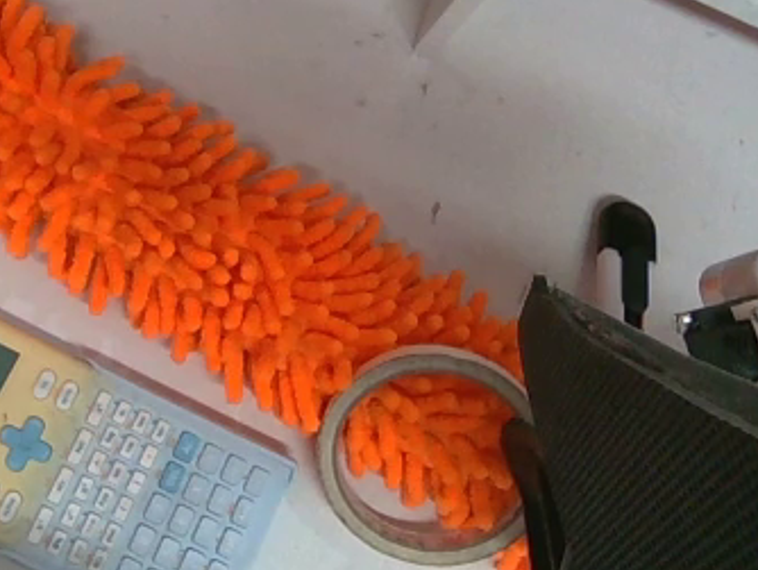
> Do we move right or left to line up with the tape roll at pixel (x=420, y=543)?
Pretty sure it's right.
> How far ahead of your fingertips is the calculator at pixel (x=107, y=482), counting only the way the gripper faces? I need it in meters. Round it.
Close to 0.06 meters.
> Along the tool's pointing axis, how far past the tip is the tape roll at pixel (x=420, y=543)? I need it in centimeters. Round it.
Roughly 4 centimeters.
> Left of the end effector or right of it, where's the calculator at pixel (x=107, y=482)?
Left, no doubt.
